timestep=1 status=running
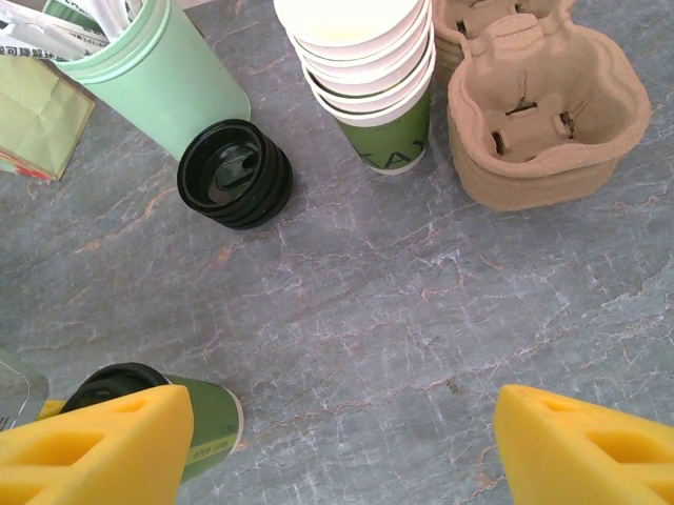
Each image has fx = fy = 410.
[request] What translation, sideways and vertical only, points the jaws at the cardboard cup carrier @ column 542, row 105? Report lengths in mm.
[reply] 143 to the right / 37 up
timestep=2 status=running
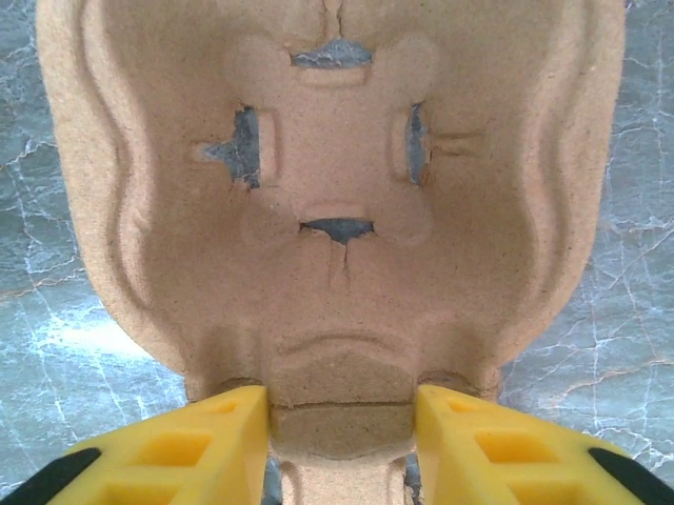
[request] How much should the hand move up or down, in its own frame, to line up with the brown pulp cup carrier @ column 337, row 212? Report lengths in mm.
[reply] 31 up
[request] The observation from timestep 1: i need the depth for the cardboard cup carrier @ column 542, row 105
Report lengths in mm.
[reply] 291
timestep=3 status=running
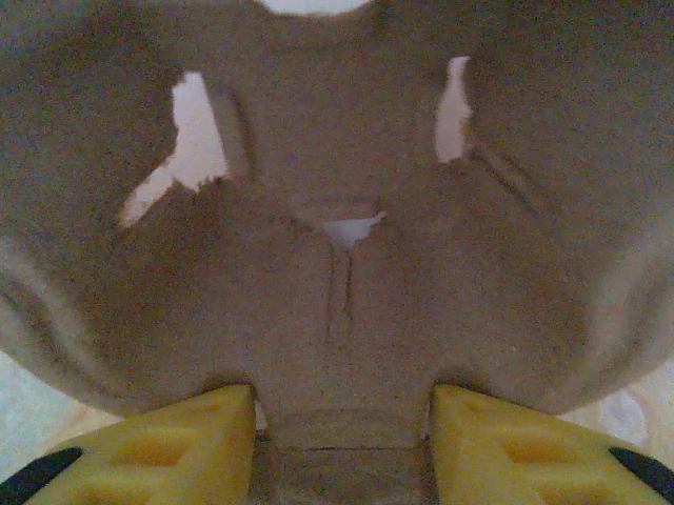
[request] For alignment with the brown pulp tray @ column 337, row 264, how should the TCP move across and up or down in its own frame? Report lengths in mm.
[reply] 1 to the left / 26 up
